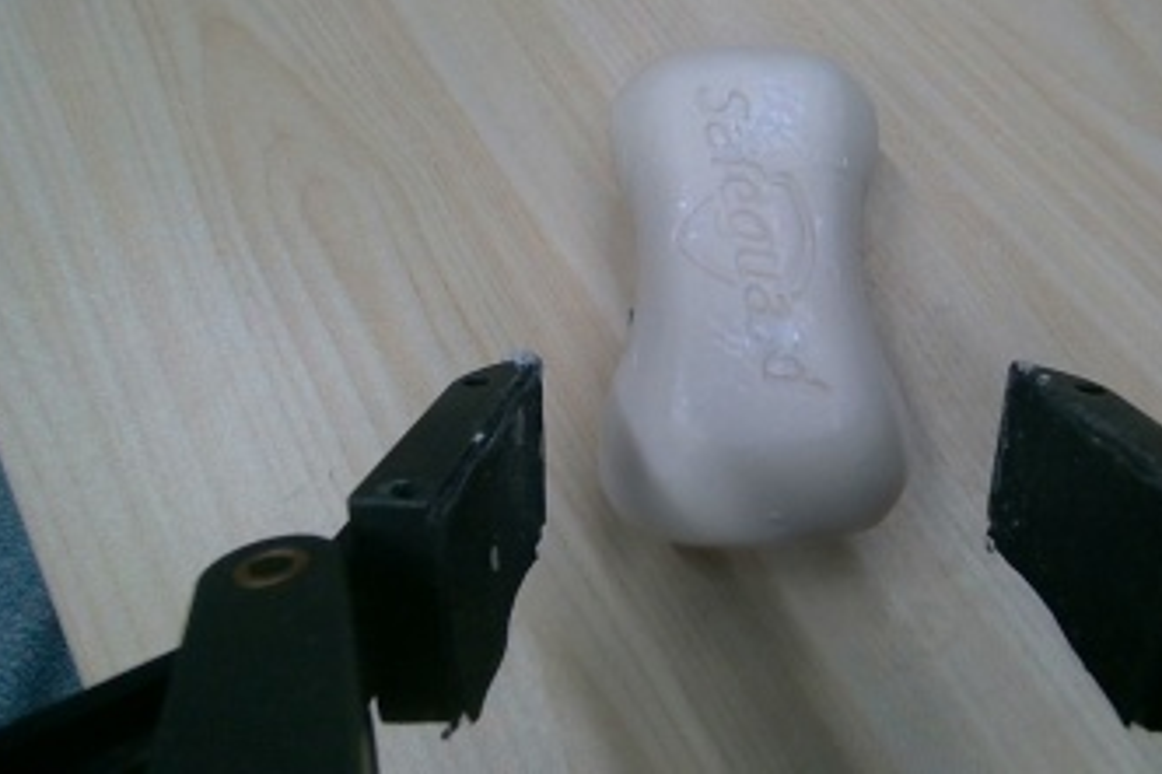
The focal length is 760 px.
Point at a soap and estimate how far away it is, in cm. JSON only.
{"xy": [754, 302], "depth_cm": 12.2}
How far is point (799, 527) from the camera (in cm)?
12.0
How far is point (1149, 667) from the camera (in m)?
0.069
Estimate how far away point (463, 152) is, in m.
0.164
